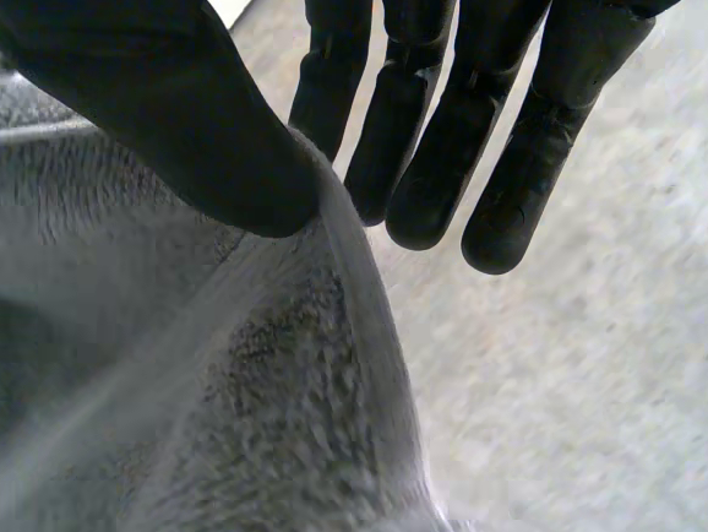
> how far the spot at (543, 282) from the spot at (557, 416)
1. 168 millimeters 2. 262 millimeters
1
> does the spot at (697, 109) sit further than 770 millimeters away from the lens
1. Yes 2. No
2
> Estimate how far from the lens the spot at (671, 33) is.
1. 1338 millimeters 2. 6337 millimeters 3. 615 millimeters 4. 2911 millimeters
3
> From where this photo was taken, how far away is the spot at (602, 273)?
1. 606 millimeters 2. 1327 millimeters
1
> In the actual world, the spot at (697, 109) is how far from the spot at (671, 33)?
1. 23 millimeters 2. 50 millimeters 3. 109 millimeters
3
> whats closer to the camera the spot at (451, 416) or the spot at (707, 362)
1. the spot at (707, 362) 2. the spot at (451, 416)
1
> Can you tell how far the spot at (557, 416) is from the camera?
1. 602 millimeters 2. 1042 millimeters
1
